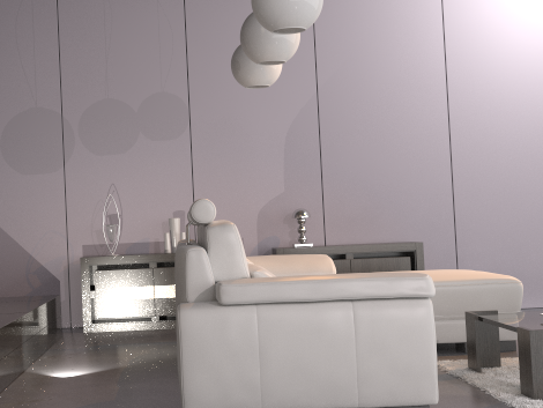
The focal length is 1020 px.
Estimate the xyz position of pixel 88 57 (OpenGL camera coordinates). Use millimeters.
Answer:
(-1432, 1152, -7906)

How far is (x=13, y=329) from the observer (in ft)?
17.0

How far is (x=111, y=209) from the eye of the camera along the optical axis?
311 inches

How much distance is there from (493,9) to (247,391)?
528cm

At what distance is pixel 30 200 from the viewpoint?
25.7ft

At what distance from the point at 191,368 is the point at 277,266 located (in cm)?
254

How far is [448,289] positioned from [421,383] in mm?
1902

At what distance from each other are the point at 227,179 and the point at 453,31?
2098 millimetres

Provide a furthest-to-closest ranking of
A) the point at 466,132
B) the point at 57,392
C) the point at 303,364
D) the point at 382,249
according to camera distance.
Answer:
the point at 466,132 > the point at 382,249 > the point at 57,392 > the point at 303,364

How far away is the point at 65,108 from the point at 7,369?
3.34 meters

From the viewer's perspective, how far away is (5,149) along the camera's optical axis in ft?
25.7

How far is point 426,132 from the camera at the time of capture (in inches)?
320

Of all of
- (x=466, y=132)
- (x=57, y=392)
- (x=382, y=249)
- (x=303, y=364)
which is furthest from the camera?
(x=466, y=132)

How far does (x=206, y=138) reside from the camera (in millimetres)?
7975

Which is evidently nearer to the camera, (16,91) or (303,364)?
(303,364)

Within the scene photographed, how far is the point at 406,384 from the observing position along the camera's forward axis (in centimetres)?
379

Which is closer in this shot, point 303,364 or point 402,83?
point 303,364

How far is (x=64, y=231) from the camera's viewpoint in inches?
309

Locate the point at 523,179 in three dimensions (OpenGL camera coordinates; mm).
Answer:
(1923, 189, -8181)

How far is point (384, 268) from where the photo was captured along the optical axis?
764 centimetres

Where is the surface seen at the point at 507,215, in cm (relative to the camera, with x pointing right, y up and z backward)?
(180, -9, -816)

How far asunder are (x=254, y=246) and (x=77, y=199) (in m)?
1.42

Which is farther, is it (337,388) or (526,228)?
(526,228)
